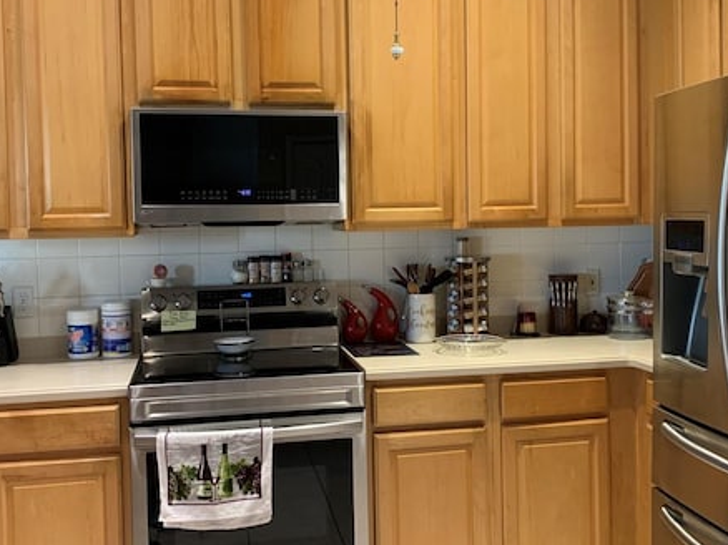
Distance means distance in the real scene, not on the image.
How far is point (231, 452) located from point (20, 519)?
0.67 metres

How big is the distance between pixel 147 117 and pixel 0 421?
1.05 metres

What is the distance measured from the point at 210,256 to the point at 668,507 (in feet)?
5.93

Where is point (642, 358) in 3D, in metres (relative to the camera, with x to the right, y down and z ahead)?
(0.96, 0.29, 2.74)

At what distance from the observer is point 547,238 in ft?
11.0

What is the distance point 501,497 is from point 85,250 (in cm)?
175

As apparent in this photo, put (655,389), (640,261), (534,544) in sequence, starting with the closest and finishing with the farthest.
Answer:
(655,389)
(534,544)
(640,261)

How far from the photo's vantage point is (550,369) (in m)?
2.75

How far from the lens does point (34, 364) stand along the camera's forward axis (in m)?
2.81

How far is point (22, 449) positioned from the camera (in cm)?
243

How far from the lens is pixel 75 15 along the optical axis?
261 cm

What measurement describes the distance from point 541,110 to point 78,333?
1.88 metres

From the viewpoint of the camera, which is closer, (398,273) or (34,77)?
(34,77)

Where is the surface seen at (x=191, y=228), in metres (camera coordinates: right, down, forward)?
(-0.66, -0.17, 3.05)

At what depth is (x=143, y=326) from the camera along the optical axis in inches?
112

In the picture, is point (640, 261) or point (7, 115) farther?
point (640, 261)

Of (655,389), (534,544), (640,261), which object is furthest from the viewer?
(640,261)

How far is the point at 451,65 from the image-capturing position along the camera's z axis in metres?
2.88

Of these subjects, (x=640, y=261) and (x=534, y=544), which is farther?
(x=640, y=261)

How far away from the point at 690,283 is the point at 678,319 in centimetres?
12

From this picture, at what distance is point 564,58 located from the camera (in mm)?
2951

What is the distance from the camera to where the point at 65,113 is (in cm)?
264

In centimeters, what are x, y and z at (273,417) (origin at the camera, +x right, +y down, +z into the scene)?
(-28, 45, 250)
